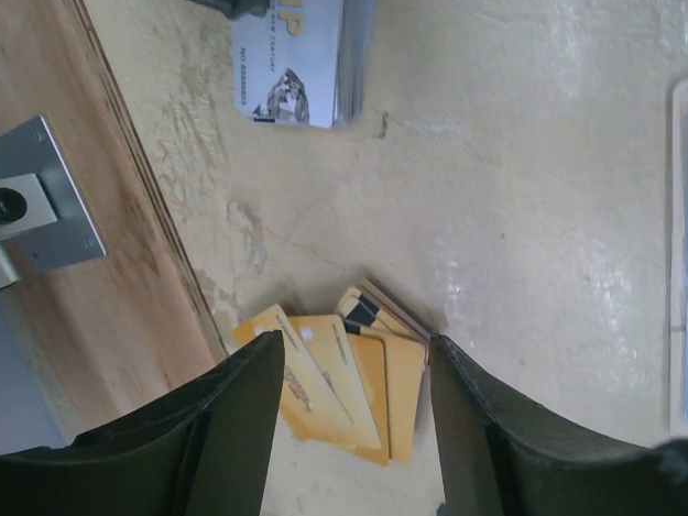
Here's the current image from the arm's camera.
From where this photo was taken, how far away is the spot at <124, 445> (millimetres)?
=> 66 mm
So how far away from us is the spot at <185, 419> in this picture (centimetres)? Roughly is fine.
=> 8 cm
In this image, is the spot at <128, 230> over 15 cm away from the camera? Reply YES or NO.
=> YES
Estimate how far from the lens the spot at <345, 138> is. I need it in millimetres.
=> 238 mm
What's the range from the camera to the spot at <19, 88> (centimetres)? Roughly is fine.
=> 33 cm
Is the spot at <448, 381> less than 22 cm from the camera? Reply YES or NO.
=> YES
